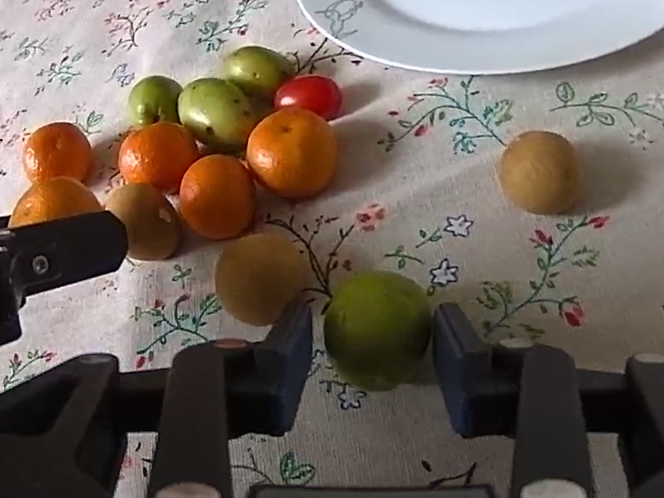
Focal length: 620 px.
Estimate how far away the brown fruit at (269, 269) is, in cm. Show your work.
Real span ≈ 2.9 cm
Opposite edges: (221, 304), (296, 250)
Span in pixels = sqrt((296 - 221)^2 + (304 - 250)^2) = 92 px
Depth = focal length * real span / span in pixels = 620 * 2.9 / 92 = 19.5 cm
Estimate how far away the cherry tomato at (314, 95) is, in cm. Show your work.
Real span ≈ 2.6 cm
Opposite edges: (280, 87), (342, 102)
Span in pixels = sqrt((342 - 280)^2 + (102 - 87)^2) = 64 px
Depth = focal length * real span / span in pixels = 620 * 2.6 / 64 = 25.2 cm
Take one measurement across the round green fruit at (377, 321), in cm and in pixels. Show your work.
Real span ≈ 2.9 cm
Opposite edges: (377, 271), (377, 390)
Span in pixels = 390 - 271 = 119 px
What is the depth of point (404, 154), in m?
0.23
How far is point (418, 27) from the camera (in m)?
0.26
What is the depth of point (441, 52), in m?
0.24
